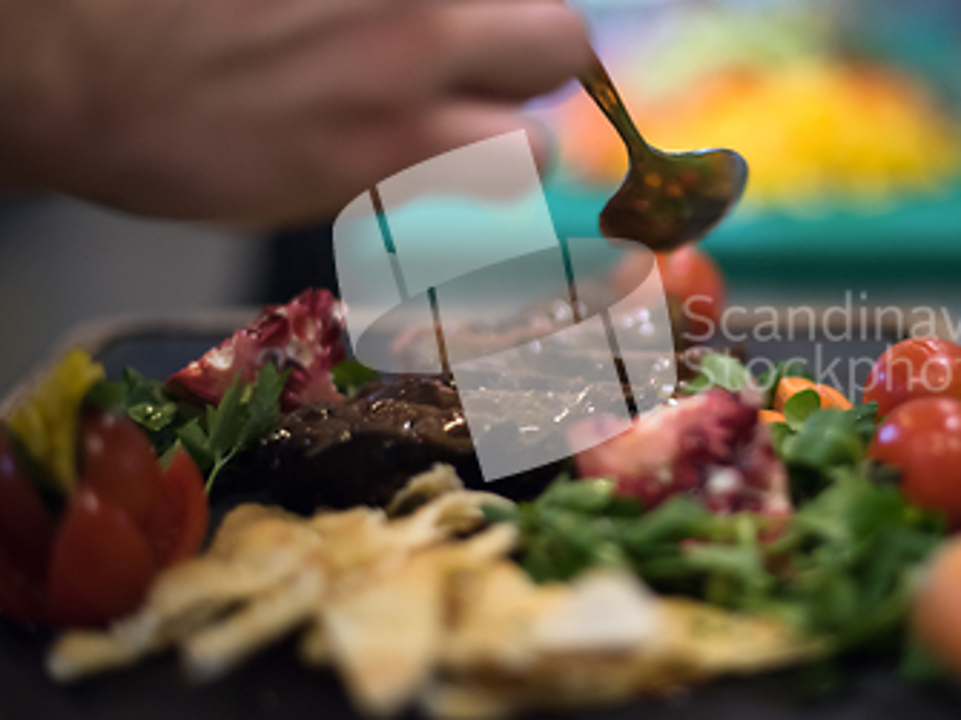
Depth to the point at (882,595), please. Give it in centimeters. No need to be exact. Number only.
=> 42
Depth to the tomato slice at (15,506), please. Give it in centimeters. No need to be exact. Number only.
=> 43
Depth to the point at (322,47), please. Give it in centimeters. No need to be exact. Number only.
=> 36
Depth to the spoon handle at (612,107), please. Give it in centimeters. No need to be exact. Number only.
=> 48
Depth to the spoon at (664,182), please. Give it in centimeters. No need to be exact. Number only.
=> 53
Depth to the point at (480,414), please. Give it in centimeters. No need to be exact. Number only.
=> 50
